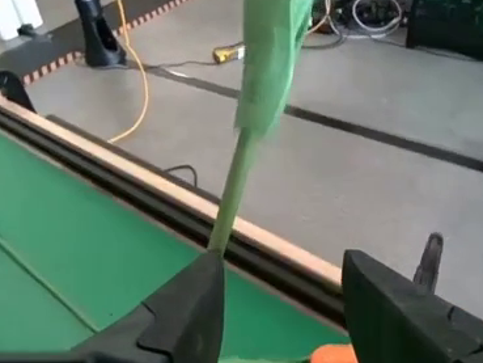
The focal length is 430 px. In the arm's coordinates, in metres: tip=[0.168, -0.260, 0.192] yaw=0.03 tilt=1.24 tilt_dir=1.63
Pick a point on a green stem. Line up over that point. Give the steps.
Green stem: pixel (236, 182)
Where the gripper would land: below the picture
Offset right in the picture ≈ -0.011 m
Offset up in the picture ≈ 0.020 m
Picture right, in the arm's axes = (cos(yaw), sin(yaw)) = (cos(0.03), sin(0.03)) = (1.000, 0.030)
Picture up, in the arm's axes = (-sin(yaw), cos(yaw)) = (-0.030, 1.000)
Move = offset right · picture right + offset up · picture up = -0.011 · (1.000, 0.030) + 0.020 · (-0.030, 1.000) = (-0.012, 0.020) m
New position = tip + move = (0.168, -0.260) + (-0.012, 0.020) = (0.156, -0.240) m
Length of the move = √((-0.012)² + 0.020²) = 0.023 m
Lined up already (within 0.02 m)? 0.023 ≥ 0.02, so no
